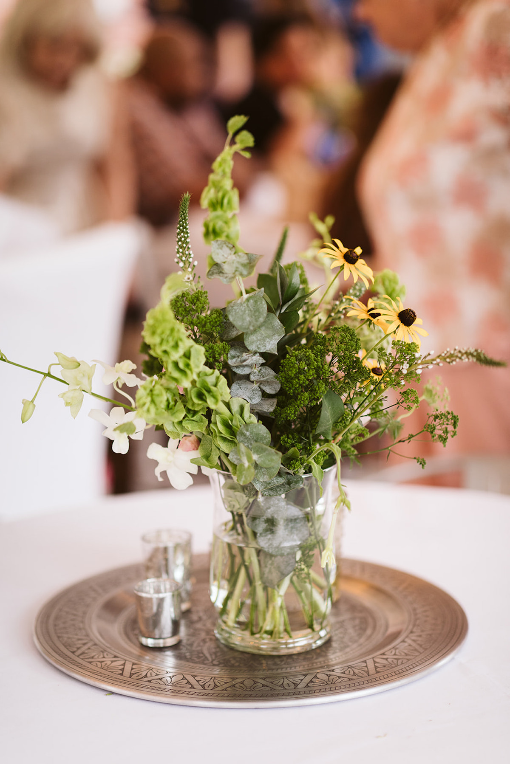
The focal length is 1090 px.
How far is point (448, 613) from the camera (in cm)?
93.7
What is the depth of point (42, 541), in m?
1.147
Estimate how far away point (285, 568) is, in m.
0.840
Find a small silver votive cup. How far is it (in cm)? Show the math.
Position in the image: (169, 558)
Opposite edges: (157, 530), (189, 608)
Apparent size = √((189 − 157)² + (608 − 530)²) = 84 px
Real size ≈ 7.7 cm
Distance = focal length × real size ÷ apparent size = 1090 × 7.7 ÷ 84 = 99.9 cm
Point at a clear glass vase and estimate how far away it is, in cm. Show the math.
Position in the image: (271, 566)
Opposite edges: (271, 497), (271, 653)
Apparent size = 653 − 497 = 156 px
Real size ≈ 12.3 cm
Distance = focal length × real size ÷ apparent size = 1090 × 12.3 ÷ 156 = 85.9 cm
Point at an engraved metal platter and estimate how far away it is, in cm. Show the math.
Position in the image: (230, 678)
Opposite edges: (38, 647), (463, 638)
Apparent size = √((463 − 38)² + (647 − 638)²) = 425 px
Real size ≈ 34.1 cm
Distance = focal length × real size ÷ apparent size = 1090 × 34.1 ÷ 425 = 87.5 cm
